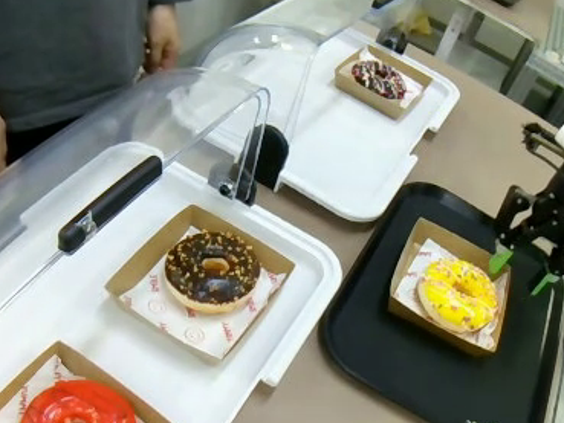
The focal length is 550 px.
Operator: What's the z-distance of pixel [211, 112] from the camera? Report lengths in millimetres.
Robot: 453mm
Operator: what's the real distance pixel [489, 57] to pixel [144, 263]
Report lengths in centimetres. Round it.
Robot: 207cm
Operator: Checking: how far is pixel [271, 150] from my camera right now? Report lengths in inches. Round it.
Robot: 25in
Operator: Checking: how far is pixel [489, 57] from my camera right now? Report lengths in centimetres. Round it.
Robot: 219cm
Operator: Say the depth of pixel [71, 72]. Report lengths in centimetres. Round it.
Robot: 67cm
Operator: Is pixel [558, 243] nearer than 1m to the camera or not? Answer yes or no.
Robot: yes
